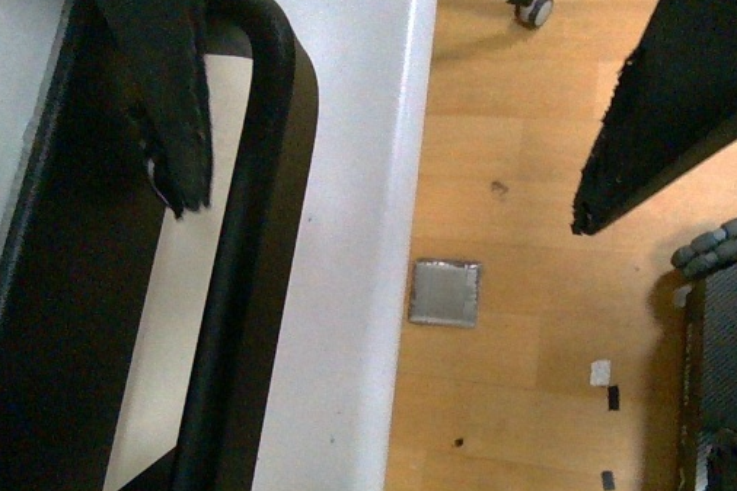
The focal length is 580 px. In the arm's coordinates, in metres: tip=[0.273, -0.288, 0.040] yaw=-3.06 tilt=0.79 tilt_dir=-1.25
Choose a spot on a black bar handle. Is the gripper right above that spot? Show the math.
Black bar handle: at (243, 308)
Spot straight below the gripper: (534, 441)
Offset right in the image ≈ -0.027 m
Offset up in the image ≈ 0.015 m
Image right, in the arm's axes = (cos(yaw), sin(yaw)) = (cos(-3.06), sin(-3.06)) = (-0.997, -0.082)
Image up, in the arm's axes = (-sin(yaw), cos(yaw)) = (0.082, -0.997)
Move = offset right × image right + offset up × image up = -0.027 × (-0.997, -0.082) + 0.015 × (0.082, -0.997) = (0.028, -0.013) m
Goal = tip + move = (0.273, -0.288) + (0.028, -0.013) = (0.301, -0.301) m
Length of the move = √(0.028² + (-0.013)²) = 0.031 m
Lined up (within 0.02 m)? 0.031 ≥ 0.02, so no
